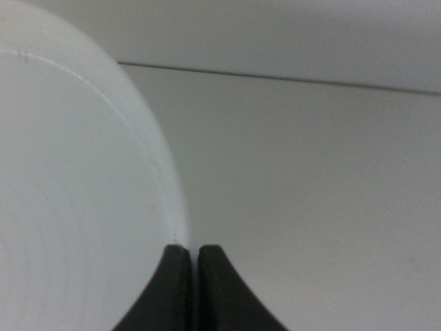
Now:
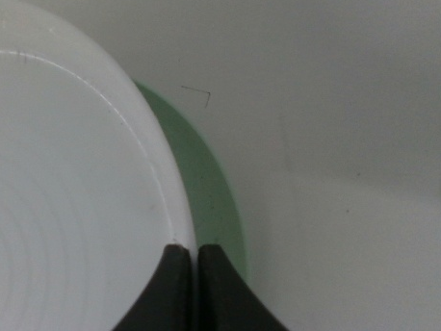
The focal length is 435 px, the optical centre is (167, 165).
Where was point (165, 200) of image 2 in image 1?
moved
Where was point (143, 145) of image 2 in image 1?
moved
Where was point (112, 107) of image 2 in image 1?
moved
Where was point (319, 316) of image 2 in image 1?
out of view
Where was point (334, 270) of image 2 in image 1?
out of view
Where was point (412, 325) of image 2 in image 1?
out of view
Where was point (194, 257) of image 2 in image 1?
on the gripper
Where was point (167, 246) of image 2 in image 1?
on the gripper
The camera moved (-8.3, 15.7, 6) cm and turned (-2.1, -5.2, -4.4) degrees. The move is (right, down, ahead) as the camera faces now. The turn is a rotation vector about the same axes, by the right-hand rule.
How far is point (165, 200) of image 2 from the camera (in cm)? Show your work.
Match in image 1: it moved, so can't triangulate
Estimated depth: about 14.3 cm
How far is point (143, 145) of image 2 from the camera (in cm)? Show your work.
Match in image 1: it moved, so can't triangulate
Estimated depth: about 14.7 cm
